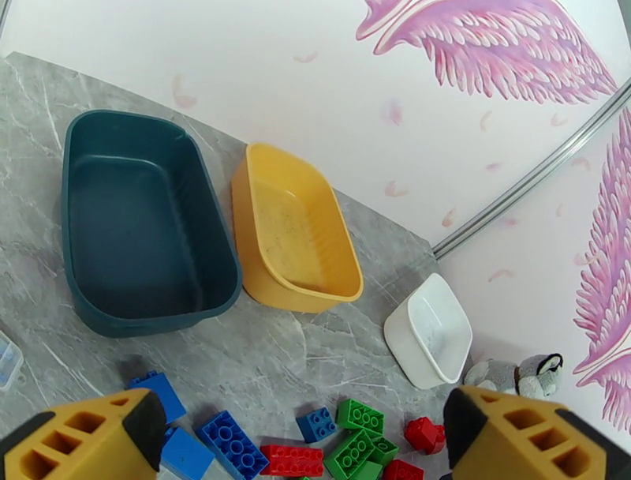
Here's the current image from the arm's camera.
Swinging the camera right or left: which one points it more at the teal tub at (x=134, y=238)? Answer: left
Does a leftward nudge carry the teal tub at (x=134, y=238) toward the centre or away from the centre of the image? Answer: away from the centre
